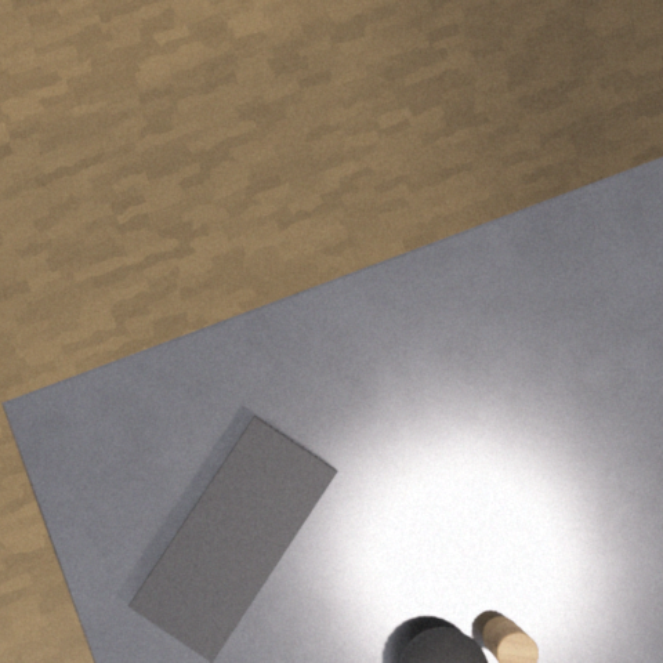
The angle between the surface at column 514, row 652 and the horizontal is 0°.
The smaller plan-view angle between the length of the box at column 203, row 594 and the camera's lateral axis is 57°.
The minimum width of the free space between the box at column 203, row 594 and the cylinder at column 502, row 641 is 13.6cm.
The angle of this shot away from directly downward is 4°.
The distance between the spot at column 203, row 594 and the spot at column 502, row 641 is 18.5cm.
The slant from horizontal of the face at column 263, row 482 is 0°.
